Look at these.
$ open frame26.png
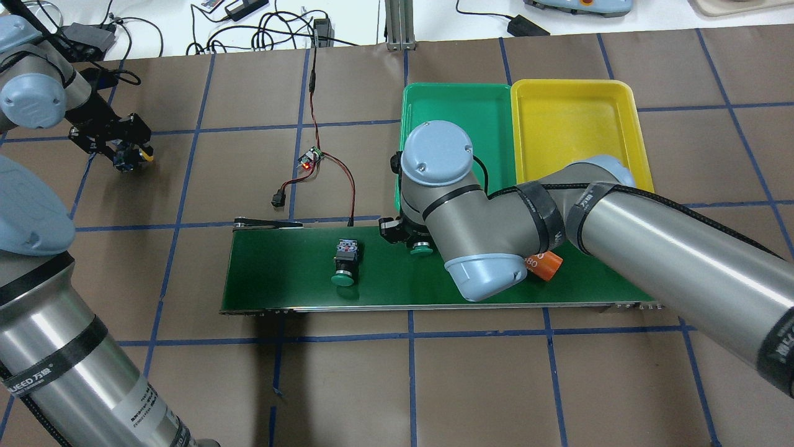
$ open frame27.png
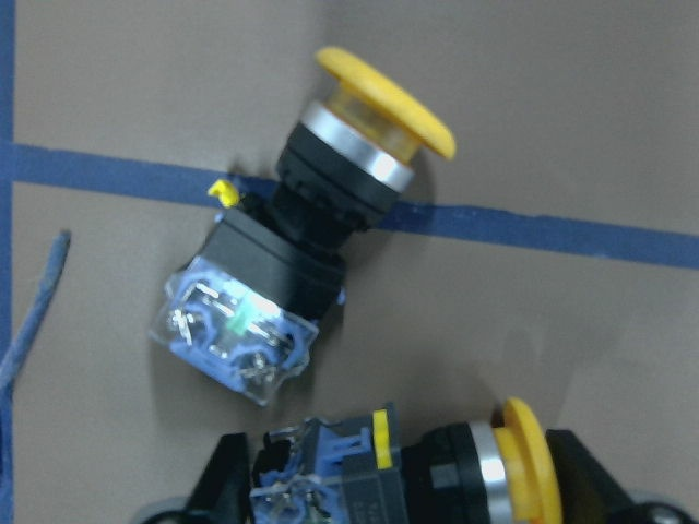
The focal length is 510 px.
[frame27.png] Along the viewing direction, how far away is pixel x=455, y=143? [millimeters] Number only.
140
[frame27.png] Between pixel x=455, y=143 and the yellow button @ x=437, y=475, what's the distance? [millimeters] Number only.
88
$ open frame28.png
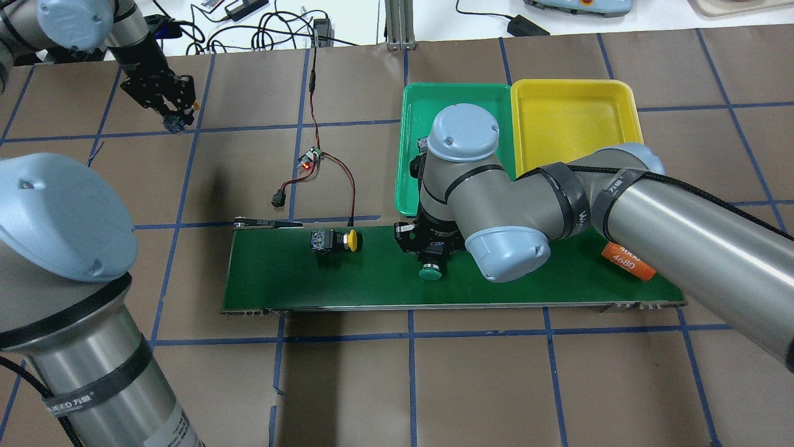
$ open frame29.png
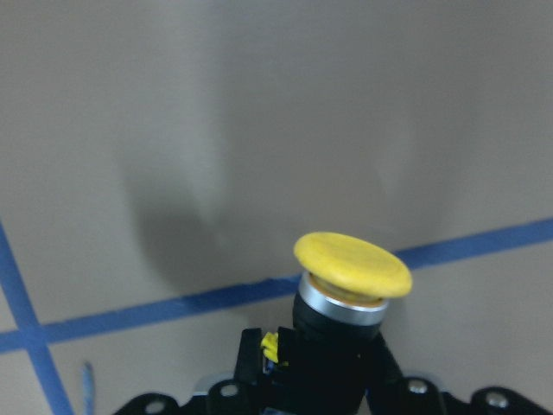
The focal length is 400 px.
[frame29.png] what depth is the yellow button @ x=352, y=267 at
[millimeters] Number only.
143
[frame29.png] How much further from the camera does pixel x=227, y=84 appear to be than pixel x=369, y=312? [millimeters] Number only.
40
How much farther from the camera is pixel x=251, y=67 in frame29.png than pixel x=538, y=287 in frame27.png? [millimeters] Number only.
30
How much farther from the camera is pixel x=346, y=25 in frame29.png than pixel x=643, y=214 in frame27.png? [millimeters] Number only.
26
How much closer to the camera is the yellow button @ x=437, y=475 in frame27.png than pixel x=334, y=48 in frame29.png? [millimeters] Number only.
47
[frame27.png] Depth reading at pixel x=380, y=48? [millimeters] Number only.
134
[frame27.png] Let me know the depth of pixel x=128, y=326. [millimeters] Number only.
146
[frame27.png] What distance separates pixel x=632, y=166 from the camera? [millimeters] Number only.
144
